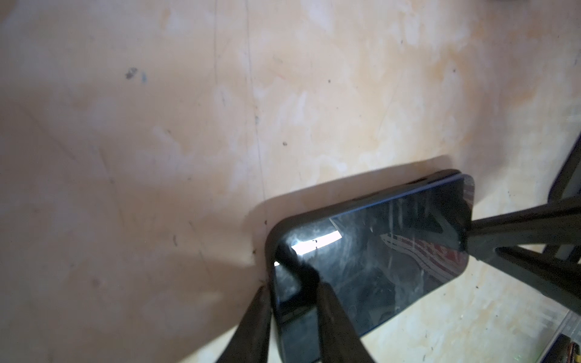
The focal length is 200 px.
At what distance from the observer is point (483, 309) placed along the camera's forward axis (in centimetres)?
20.6

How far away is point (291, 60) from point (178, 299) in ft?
0.341

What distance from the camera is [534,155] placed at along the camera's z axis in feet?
0.708

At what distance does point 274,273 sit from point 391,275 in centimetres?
7.5

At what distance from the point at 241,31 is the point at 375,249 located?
116 mm

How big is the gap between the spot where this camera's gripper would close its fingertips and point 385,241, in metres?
0.059

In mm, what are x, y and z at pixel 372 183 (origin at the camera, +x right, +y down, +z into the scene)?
(45, 2, 119)

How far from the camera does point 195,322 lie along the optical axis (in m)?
0.085

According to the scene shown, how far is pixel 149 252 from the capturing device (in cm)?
7.5

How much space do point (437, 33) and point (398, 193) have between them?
3.86 inches

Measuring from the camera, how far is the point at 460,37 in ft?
0.451

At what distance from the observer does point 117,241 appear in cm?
7.1

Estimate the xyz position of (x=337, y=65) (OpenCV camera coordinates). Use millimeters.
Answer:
(20, -51, 99)

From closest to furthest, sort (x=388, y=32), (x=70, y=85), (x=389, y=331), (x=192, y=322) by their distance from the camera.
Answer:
1. (x=70, y=85)
2. (x=192, y=322)
3. (x=388, y=32)
4. (x=389, y=331)

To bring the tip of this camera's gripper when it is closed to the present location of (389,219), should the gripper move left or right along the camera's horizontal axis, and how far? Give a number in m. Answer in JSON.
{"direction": "right", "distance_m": 0.054}

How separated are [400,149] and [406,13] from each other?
0.232 feet

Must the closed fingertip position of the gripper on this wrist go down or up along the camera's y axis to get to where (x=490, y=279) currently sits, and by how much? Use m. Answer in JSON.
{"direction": "down", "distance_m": 0.044}

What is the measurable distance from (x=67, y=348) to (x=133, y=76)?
0.287ft

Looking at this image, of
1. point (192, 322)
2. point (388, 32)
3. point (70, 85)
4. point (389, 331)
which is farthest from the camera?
point (389, 331)

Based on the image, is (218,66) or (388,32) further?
(388,32)

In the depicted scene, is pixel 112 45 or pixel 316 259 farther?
pixel 316 259

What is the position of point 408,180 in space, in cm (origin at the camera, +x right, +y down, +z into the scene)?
(7.3, 0.1, 13.2)

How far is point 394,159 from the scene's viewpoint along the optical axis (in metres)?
0.124

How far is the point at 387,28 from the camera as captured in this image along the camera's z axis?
0.110m

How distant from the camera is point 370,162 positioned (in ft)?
0.381

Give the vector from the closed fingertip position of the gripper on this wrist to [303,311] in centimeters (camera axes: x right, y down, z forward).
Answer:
(0.5, 0.9, 0.4)

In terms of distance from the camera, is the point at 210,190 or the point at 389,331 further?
the point at 389,331
